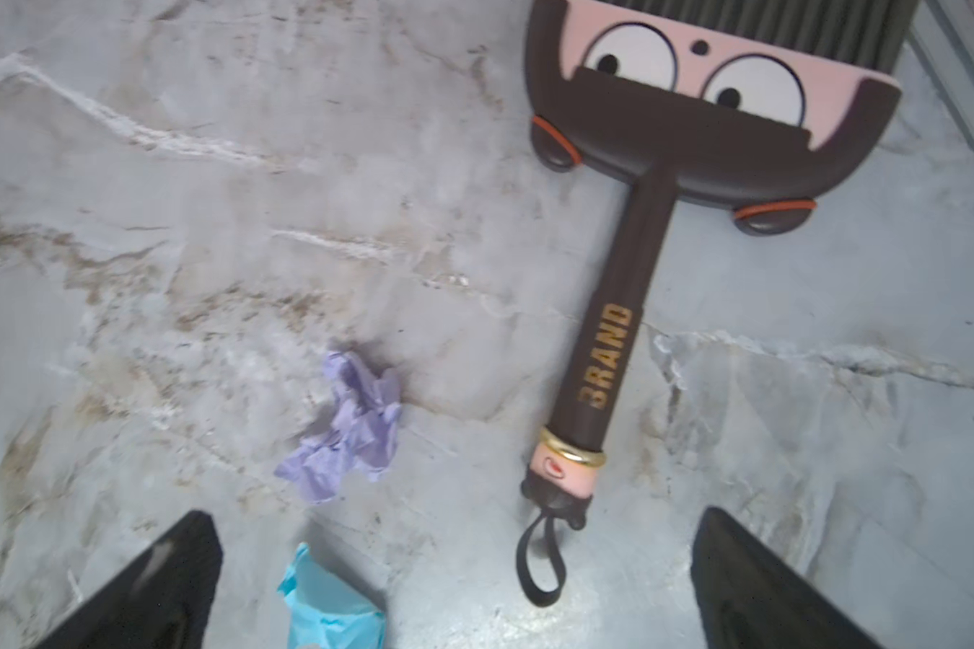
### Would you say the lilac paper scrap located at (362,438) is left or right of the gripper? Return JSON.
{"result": "left"}

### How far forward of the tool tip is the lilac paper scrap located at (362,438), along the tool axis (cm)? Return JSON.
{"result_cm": 10.1}

